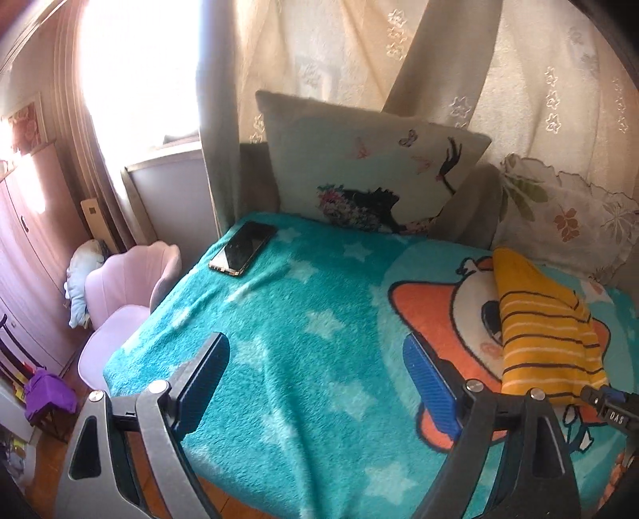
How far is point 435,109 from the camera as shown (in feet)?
1.06

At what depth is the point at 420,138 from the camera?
0.29 metres

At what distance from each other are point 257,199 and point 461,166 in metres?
0.44

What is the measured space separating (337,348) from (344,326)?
0.03 m

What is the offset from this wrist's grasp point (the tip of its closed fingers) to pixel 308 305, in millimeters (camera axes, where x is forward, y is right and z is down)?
(225, -12, 21)

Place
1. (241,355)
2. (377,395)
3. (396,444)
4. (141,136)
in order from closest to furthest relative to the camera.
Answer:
1. (396,444)
2. (377,395)
3. (241,355)
4. (141,136)

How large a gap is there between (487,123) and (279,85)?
41.3 centimetres

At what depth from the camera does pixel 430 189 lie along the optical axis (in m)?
0.36

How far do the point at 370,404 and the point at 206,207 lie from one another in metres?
0.71

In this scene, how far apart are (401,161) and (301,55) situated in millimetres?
276

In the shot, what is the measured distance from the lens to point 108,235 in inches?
33.52

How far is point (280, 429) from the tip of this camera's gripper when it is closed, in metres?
0.17

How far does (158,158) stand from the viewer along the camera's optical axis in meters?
0.64

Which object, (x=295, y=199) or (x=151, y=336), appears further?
(x=295, y=199)

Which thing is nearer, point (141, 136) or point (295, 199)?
point (295, 199)

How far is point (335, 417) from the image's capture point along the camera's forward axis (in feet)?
0.76

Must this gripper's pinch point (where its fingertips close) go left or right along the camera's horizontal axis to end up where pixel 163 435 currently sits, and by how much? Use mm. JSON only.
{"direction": "left", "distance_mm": 42}

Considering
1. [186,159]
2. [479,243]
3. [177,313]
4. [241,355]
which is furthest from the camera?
[186,159]

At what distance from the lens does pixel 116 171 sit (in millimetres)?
659

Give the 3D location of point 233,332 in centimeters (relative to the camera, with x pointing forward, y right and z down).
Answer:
(32.6, -11.8, 9.2)

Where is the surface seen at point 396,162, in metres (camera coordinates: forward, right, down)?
(0.323, 0.116, -0.153)

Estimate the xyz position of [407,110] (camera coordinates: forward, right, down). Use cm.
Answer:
(34.4, 15.8, -27.3)

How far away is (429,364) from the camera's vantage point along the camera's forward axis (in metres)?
0.09

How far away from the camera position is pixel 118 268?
2.488ft

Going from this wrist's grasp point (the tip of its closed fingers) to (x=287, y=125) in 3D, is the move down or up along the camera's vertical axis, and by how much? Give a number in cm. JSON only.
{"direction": "up", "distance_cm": 25.1}

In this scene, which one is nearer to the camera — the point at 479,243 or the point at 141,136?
the point at 479,243

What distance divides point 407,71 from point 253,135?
1.172 feet
